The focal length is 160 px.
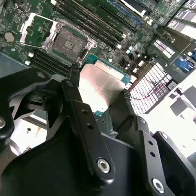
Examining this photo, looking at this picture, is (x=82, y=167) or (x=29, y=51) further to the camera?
(x=29, y=51)

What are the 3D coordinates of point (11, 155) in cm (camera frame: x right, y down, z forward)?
(-3.5, 2.3, 6.2)

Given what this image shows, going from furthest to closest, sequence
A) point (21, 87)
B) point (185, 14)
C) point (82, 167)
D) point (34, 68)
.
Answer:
1. point (185, 14)
2. point (34, 68)
3. point (21, 87)
4. point (82, 167)

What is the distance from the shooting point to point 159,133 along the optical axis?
0.111 metres

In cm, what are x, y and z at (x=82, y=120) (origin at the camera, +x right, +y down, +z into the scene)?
(-0.8, 1.1, 7.9)

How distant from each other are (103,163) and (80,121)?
0.022m

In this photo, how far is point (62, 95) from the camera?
0.100 meters

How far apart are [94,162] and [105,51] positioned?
0.339 metres

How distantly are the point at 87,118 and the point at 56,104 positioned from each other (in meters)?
0.032

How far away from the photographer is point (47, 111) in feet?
0.347

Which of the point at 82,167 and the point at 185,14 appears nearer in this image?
the point at 82,167

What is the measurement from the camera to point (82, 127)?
7.4 centimetres

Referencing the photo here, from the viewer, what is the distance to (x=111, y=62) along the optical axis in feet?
1.303

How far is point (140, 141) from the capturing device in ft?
0.306

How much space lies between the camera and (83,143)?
0.221 ft

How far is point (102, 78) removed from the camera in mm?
142

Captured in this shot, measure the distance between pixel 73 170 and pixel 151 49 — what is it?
374mm
